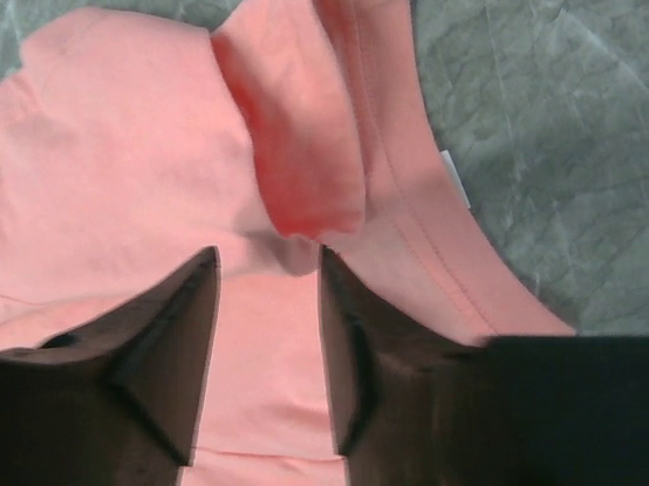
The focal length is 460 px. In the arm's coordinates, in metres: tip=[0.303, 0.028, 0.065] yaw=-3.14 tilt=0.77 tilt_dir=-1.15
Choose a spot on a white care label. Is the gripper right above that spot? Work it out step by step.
White care label: at (444, 152)
Spot straight below the gripper: (292, 242)
Error right in the image ≈ 0.050 m
Error up in the image ≈ 0.032 m
Image right, in the arm's axes = (cos(yaw), sin(yaw)) = (cos(-3.14), sin(-3.14)) = (-1.000, -0.002)
Image up, in the arm's axes = (-sin(yaw), cos(yaw)) = (0.002, -1.000)
Move = error right * image right + error up * image up = 0.050 * (-1.000, -0.002) + 0.032 * (0.002, -1.000) = (-0.050, -0.032) m
New position = tip + move = (0.303, 0.028) + (-0.050, -0.032) = (0.253, -0.004) m
Length of the move = sqrt((-0.050)^2 + (-0.032)^2) = 0.059 m
Lined up (within 0.02 m)? 0.059 >= 0.02, so no
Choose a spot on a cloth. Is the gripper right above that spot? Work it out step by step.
Cloth: at (148, 139)
Spot straight below the gripper: (292, 242)
Error right in the image ≈ -0.064 m
Error up in the image ≈ 0.036 m
Image right, in the arm's axes = (cos(yaw), sin(yaw)) = (cos(-3.14), sin(-3.14)) = (-1.000, -0.002)
Image up, in the arm's axes = (-sin(yaw), cos(yaw)) = (0.002, -1.000)
Move = error right * image right + error up * image up = -0.064 * (-1.000, -0.002) + 0.036 * (0.002, -1.000) = (0.064, -0.036) m
New position = tip + move = (0.303, 0.028) + (0.064, -0.036) = (0.367, -0.008) m
Length of the move = sqrt(0.064^2 + (-0.036)^2) = 0.073 m
Lined up (within 0.02 m)? 0.073 >= 0.02, so no
